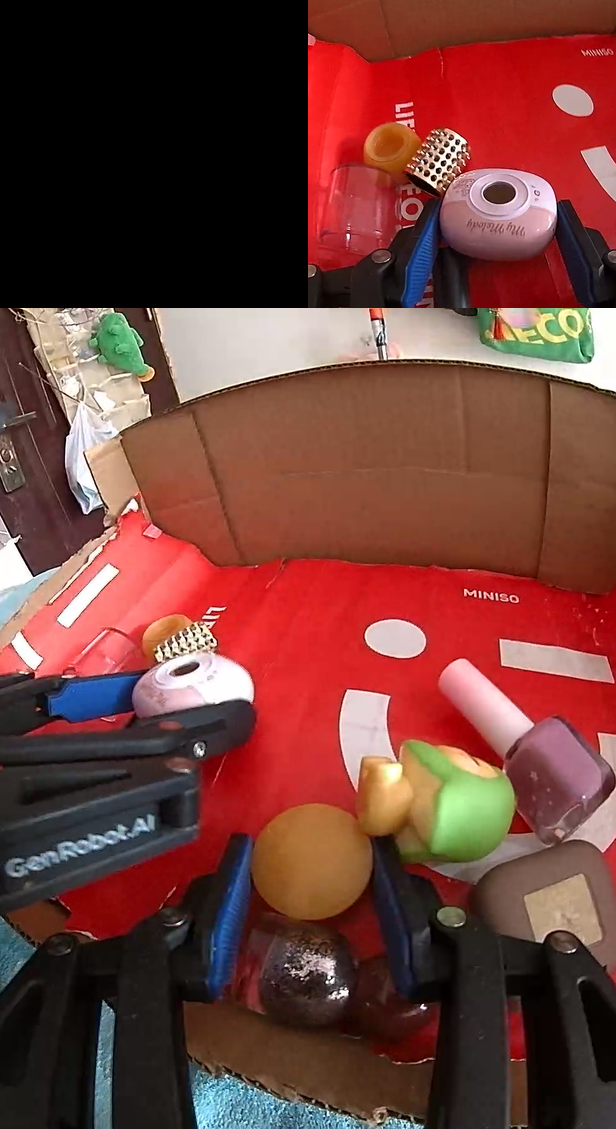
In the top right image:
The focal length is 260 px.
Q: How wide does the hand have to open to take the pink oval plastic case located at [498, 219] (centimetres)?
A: That'd be about 4.9 cm.
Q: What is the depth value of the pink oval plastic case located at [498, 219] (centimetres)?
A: 9.9 cm from the camera.
